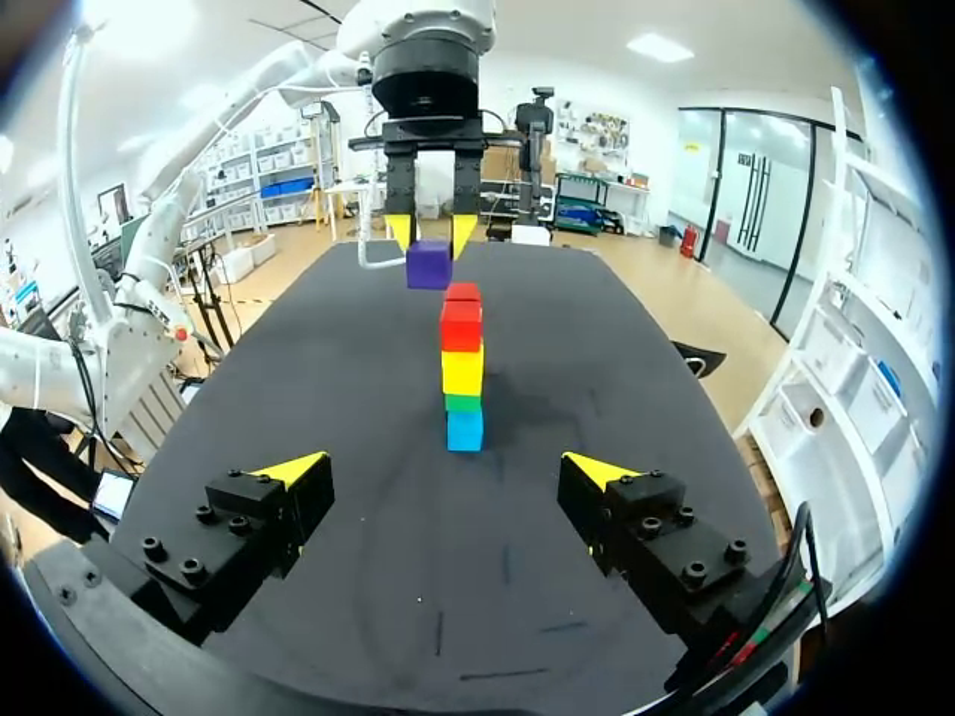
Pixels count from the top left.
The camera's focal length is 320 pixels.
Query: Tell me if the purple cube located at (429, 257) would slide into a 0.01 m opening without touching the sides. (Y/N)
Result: N
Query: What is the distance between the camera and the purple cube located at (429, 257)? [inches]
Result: ~8.7 in
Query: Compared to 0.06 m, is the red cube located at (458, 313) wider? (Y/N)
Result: N
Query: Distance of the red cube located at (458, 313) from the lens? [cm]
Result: ~23.9 cm
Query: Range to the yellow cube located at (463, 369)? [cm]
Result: ~24.3 cm
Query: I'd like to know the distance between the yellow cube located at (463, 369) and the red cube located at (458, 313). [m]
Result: ~0.043 m
